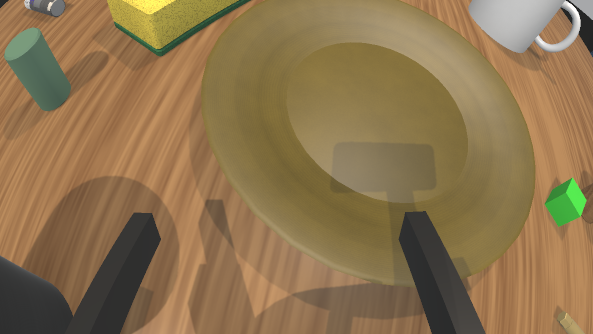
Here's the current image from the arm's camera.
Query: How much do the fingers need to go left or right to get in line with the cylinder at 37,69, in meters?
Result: Left by 0.148 m
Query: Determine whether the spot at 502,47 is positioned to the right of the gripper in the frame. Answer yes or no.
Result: Yes
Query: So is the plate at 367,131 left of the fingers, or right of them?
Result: Right
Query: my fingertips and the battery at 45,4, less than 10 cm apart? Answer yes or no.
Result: No
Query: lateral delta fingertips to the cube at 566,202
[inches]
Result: Right by 8.2 in
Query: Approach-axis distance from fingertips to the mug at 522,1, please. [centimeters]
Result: 19.9 cm
